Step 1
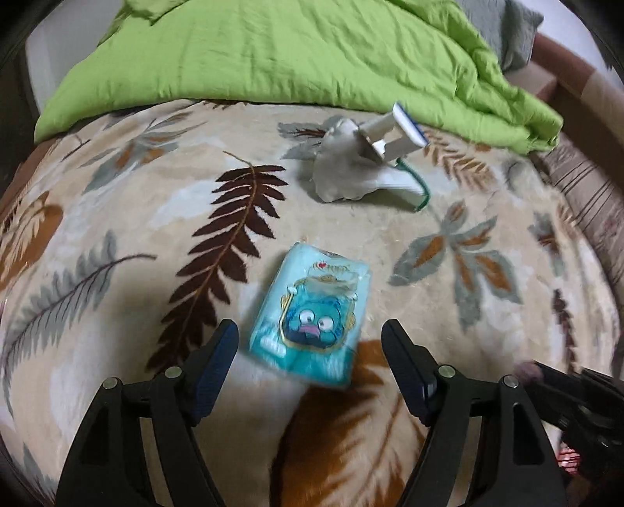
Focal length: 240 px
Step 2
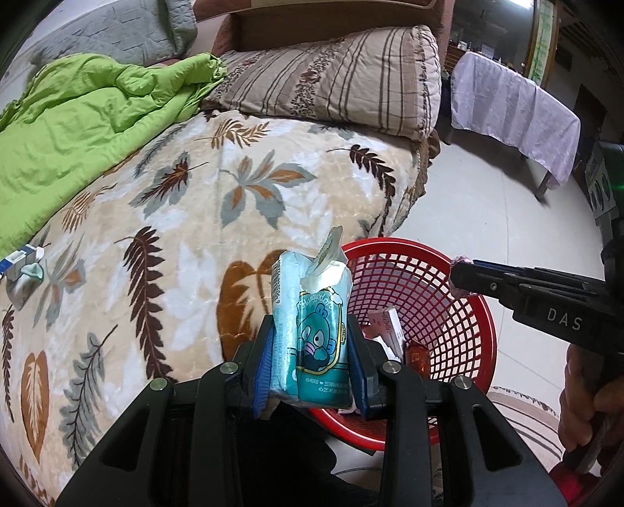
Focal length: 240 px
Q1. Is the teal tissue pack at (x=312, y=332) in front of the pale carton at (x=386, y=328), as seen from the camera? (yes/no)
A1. yes

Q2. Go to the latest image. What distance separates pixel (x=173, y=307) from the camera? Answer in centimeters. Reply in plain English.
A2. I'd say 20.2 centimetres.

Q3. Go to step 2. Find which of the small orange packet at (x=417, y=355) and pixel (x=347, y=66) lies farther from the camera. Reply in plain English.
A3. It's pixel (x=347, y=66).

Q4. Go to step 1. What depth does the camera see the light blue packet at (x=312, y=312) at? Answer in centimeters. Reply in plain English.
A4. It's roughly 10.5 centimetres from the lens.

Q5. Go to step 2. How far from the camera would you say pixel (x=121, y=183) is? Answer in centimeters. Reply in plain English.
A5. Approximately 34.7 centimetres.

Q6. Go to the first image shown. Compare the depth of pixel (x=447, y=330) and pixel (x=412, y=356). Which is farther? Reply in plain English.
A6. Pixel (x=447, y=330) is the more distant one.

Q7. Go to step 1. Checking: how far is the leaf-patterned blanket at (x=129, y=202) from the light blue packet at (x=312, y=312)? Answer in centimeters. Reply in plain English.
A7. Approximately 17.1 centimetres.

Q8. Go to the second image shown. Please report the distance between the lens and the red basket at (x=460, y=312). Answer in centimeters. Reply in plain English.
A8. Looks like 23.3 centimetres.

